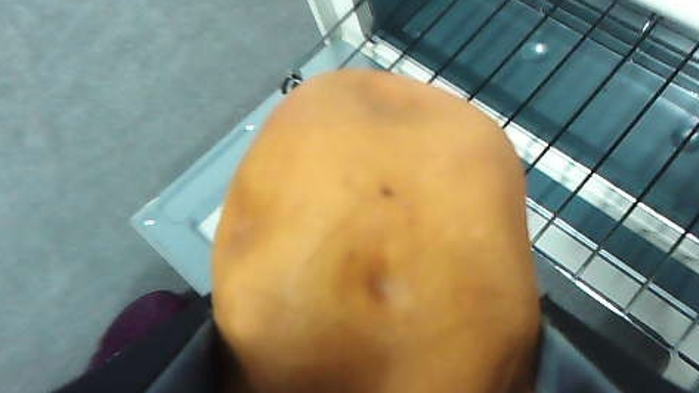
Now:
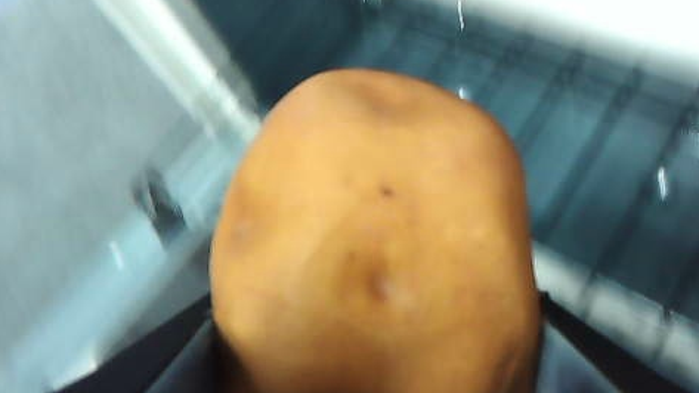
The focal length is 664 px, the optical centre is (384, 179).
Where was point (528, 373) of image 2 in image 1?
on the gripper
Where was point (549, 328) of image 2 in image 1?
on the gripper
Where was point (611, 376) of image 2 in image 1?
on the gripper
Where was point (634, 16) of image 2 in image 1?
out of view
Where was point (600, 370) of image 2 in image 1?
on the gripper
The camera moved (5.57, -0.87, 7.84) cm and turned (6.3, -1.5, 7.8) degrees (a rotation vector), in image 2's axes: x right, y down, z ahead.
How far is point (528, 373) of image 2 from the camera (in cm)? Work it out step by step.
In image 1: it moves with the camera, so can't triangulate
Depth: about 11.3 cm
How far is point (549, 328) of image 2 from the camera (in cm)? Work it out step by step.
In image 1: it moves with the camera, so can't triangulate
Depth: about 11.7 cm
